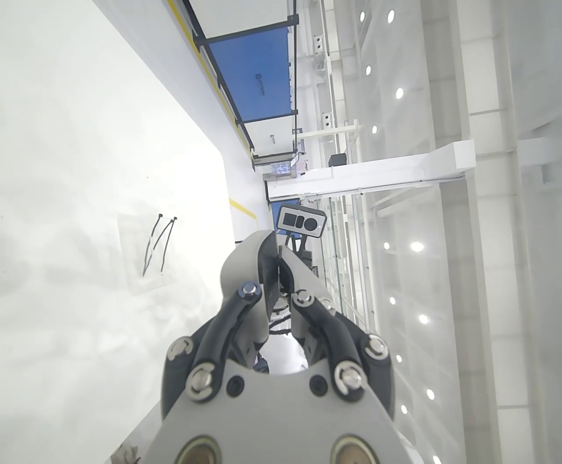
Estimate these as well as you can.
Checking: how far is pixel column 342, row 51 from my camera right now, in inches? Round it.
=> 180 in.
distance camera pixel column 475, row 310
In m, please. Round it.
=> 2.65 m.
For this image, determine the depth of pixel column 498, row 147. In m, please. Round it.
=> 2.26 m.
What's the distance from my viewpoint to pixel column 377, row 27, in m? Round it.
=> 3.74 m.
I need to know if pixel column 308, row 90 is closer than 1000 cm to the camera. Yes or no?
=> Yes.
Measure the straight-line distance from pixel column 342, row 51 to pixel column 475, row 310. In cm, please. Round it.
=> 589 cm.
